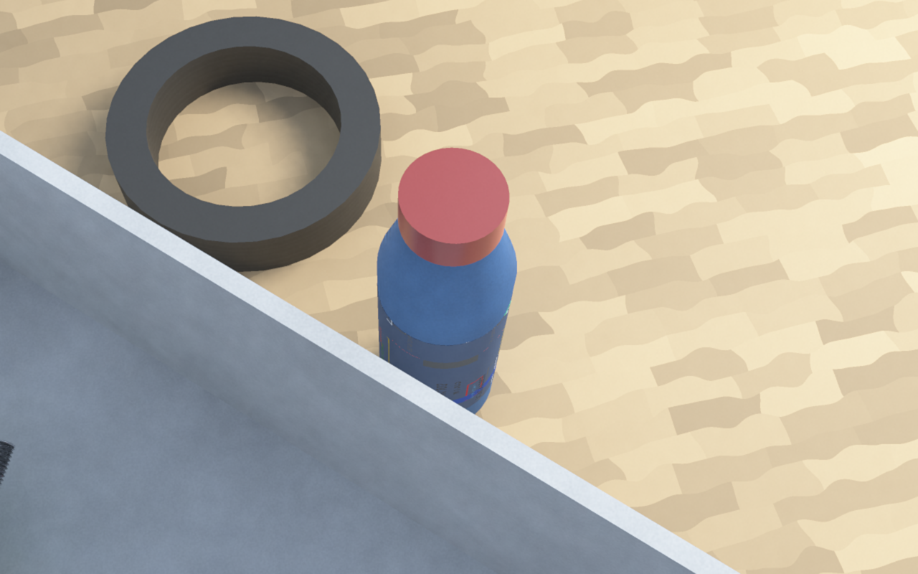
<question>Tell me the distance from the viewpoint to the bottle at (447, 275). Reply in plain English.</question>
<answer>The bottle at (447, 275) appears at a camera distance of 297 millimetres.</answer>
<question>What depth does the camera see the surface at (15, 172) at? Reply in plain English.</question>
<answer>In camera coordinates, the surface at (15, 172) has a depth of 304 millimetres.</answer>
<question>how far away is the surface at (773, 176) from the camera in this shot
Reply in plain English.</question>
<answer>The z-distance from the camera to the surface at (773, 176) is 452 millimetres.</answer>
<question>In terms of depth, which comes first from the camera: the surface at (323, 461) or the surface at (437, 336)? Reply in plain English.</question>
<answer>Of the surface at (437, 336) and the surface at (323, 461), the one nearer the lens is the surface at (437, 336).</answer>
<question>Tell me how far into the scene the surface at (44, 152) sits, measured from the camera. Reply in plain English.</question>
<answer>From the viewpoint of this photo, the surface at (44, 152) is 438 millimetres away.</answer>
